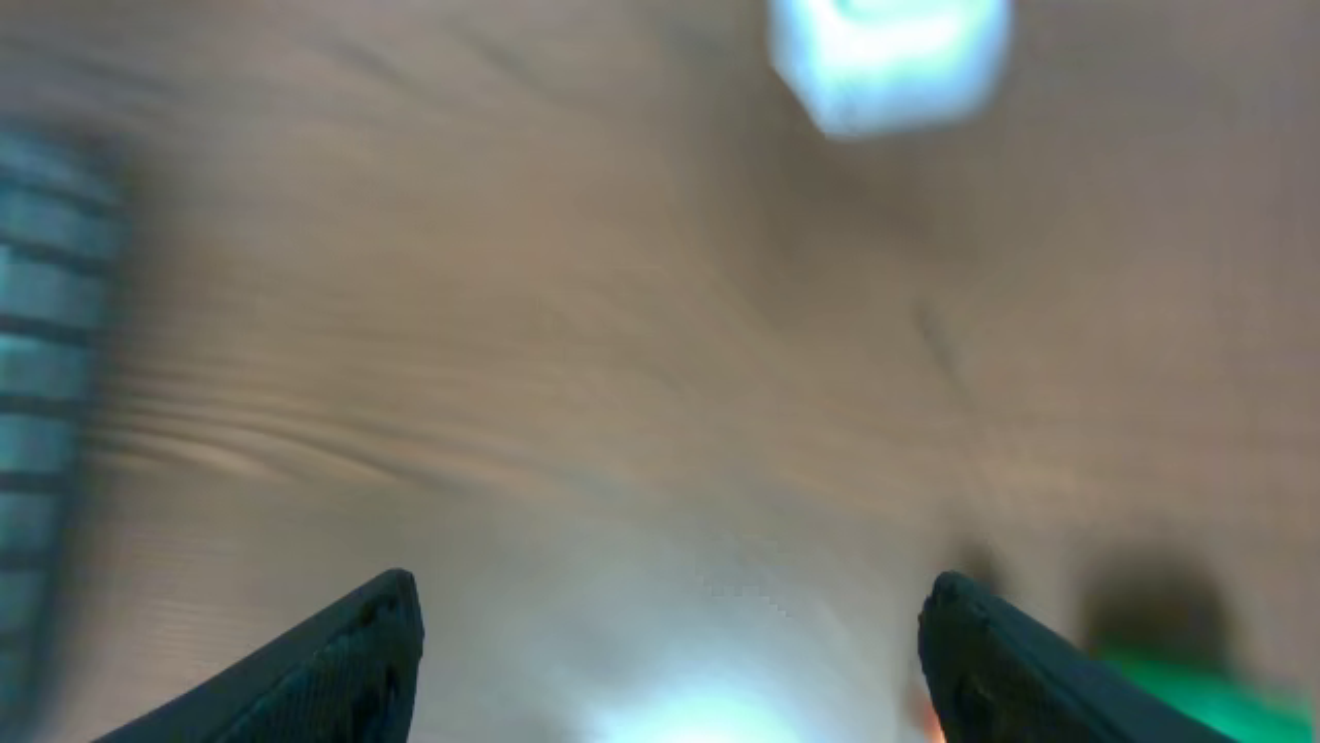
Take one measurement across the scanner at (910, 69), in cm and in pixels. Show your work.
True span ≈ 10.9 cm
Edge pixels: (776, 69), (1001, 69)
Span in pixels = 1001 - 776 = 225 px
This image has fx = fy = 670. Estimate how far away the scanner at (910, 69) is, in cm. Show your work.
Distance from the camera = focal length × true span / span in pixels = 670 × 10.9 / 225 = 32.5 cm
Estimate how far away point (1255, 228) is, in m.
0.301
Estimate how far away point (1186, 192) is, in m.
0.306
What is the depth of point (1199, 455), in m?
0.292
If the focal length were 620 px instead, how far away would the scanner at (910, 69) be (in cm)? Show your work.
Distance from the camera = focal length × true span / span in pixels = 620 × 10.9 / 225 = 30.0 cm
